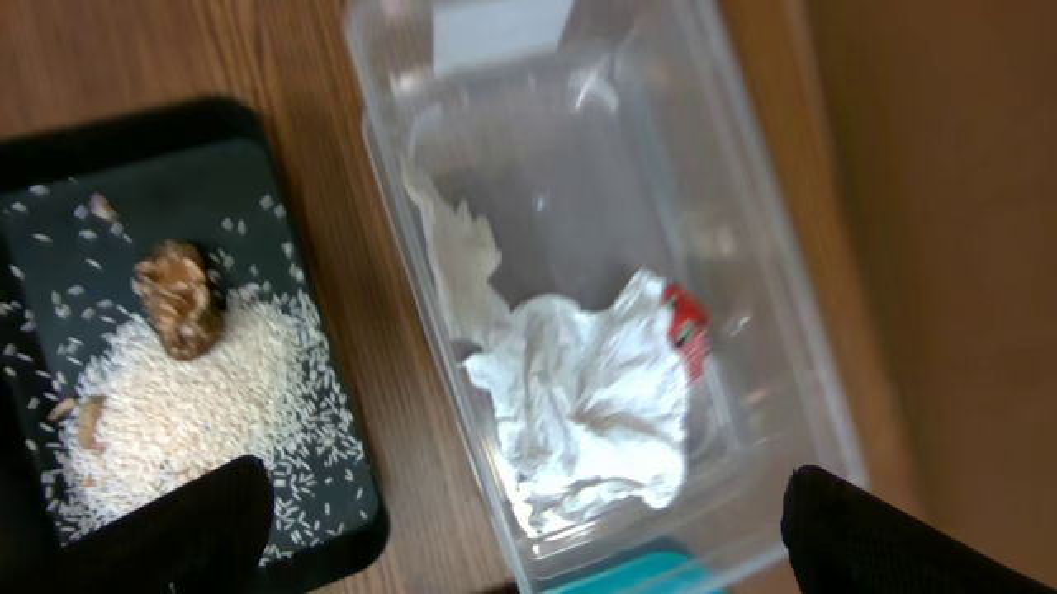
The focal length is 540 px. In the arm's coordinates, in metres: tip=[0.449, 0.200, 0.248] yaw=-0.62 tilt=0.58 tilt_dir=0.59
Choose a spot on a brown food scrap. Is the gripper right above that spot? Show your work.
Brown food scrap: pixel (179, 297)
Going straight down, the gripper lands at: (439, 382)
Gap right in the image: about -0.145 m
Gap up in the image: about 0.048 m
Image right, in the arm's axes = (cos(yaw), sin(yaw)) = (cos(-0.62), sin(-0.62)) = (0.814, -0.581)
Image up, in the arm's axes = (-sin(yaw), cos(yaw)) = (0.581, 0.814)
Move = gap right * image right + gap up * image up = -0.145 * (0.814, -0.581) + 0.048 * (0.581, 0.814) = (-0.090, 0.123) m
Goal = tip + move = (0.449, 0.200) + (-0.090, 0.123) = (0.359, 0.323) m
Length of the move = sqrt((-0.090)^2 + 0.123^2) = 0.152 m
Lined up (within 0.02 m)? 0.152 >= 0.02, so no
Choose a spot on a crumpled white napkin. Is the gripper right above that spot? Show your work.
Crumpled white napkin: pixel (587, 396)
Going straight down, the gripper lands at: (439, 382)
Gap right in the image: about 0.086 m
Gap up in the image: about -0.006 m
Image right, in the arm's axes = (cos(yaw), sin(yaw)) = (cos(-0.62), sin(-0.62)) = (0.814, -0.581)
Image up, in the arm's axes = (-sin(yaw), cos(yaw)) = (0.581, 0.814)
Move = gap right * image right + gap up * image up = 0.086 * (0.814, -0.581) + (-0.006) * (0.581, 0.814) = (0.067, -0.055) m
Goal = tip + move = (0.449, 0.200) + (0.067, -0.055) = (0.516, 0.145) m
Length of the move = sqrt(0.067^2 + (-0.055)^2) = 0.087 m
Lined up (within 0.02 m)? 0.087 >= 0.02, so no
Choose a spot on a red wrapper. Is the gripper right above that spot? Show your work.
Red wrapper: pixel (686, 322)
Going straight down, the gripper lands at: (439, 382)
Gap right in the image: about 0.142 m
Gap up in the image: about 0.039 m
Image right, in the arm's axes = (cos(yaw), sin(yaw)) = (cos(-0.62), sin(-0.62)) = (0.814, -0.581)
Image up, in the arm's axes = (-sin(yaw), cos(yaw)) = (0.581, 0.814)
Move = gap right * image right + gap up * image up = 0.142 * (0.814, -0.581) + 0.039 * (0.581, 0.814) = (0.138, -0.051) m
Goal = tip + move = (0.449, 0.200) + (0.138, -0.051) = (0.587, 0.149) m
Length of the move = sqrt(0.138^2 + (-0.051)^2) = 0.147 m
Lined up (within 0.02 m)? 0.147 >= 0.02, so no
